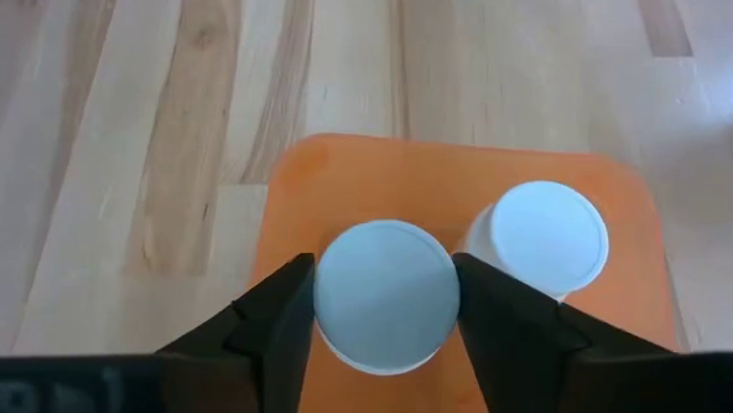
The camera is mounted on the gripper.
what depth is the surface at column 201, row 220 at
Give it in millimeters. 203
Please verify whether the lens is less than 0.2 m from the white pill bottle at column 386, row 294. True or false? true
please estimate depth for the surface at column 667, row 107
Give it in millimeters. 222
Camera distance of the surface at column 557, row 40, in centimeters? 23.8
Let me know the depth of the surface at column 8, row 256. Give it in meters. 0.198
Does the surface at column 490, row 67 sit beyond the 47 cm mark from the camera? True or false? false
